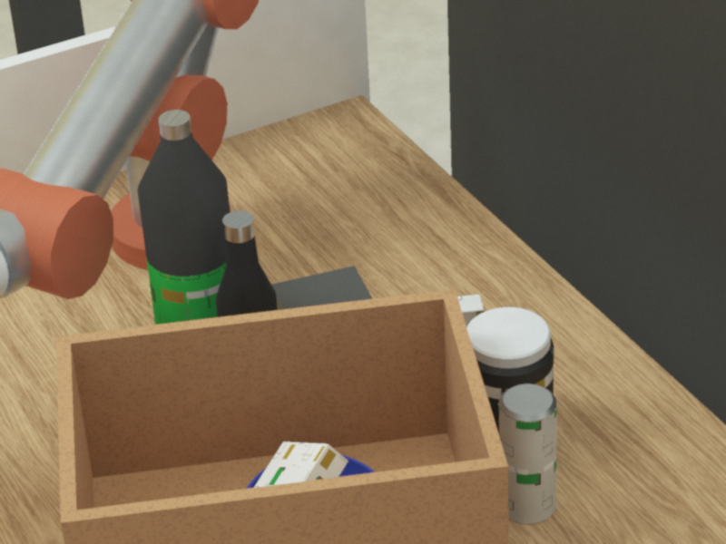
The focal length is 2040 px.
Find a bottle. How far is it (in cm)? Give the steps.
Position in the image: (182, 224)
Edge pixels: (142, 220), (229, 209)
Apparent size = sqrt((229 - 142)**2 + (220 - 209)**2) = 88 px
True size ~ 8.6 cm
Depth = focal length * true size / apparent size = 2040 * 8.6 / 88 = 199.4 cm
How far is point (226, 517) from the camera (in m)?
1.724
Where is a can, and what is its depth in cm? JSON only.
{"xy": [529, 451], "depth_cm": 186.4}
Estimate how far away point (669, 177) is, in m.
2.245
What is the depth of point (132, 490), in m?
1.982
